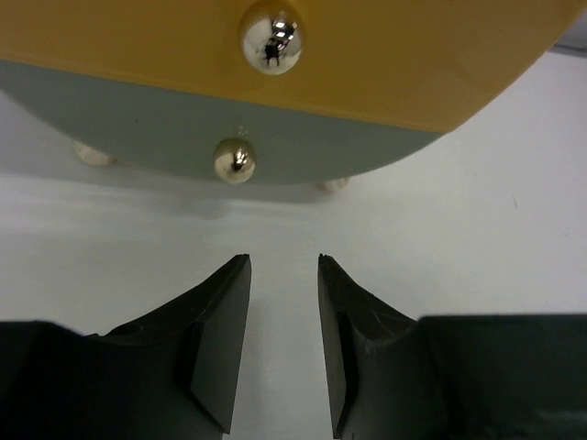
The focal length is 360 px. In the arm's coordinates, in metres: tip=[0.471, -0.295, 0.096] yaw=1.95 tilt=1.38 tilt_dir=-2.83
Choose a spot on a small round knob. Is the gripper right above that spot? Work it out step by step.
Small round knob: pixel (235, 159)
Going straight down, the gripper lands at: (243, 312)
Offset right in the picture ≈ -0.021 m
Offset up in the picture ≈ 0.062 m
Picture right, in the arm's axes = (cos(yaw), sin(yaw)) = (cos(1.95), sin(1.95)) = (-0.370, 0.929)
Picture up, in the arm's axes = (-sin(yaw), cos(yaw)) = (-0.929, -0.370)
Move = offset right × picture right + offset up × picture up = -0.021 × (-0.370, 0.929) + 0.062 × (-0.929, -0.370) = (-0.050, -0.042) m
New position = tip + move = (0.471, -0.295) + (-0.050, -0.042) = (0.421, -0.337) m
Distance to move = √((-0.050)² + (-0.042)²) = 0.065 m
Lined up (within 0.02 m)? 0.065 ≥ 0.02, so no
